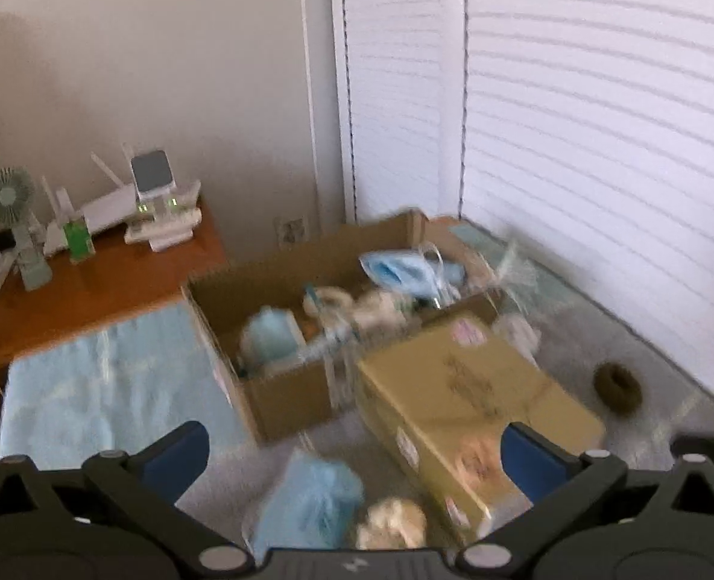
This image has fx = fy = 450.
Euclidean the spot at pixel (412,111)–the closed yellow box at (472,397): 0.579 m
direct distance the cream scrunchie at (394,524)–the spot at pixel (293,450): 0.099 m
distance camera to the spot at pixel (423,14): 0.571 m
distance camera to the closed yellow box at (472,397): 0.244 m
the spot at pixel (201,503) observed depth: 0.257 m
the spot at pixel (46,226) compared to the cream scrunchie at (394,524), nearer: the cream scrunchie at (394,524)
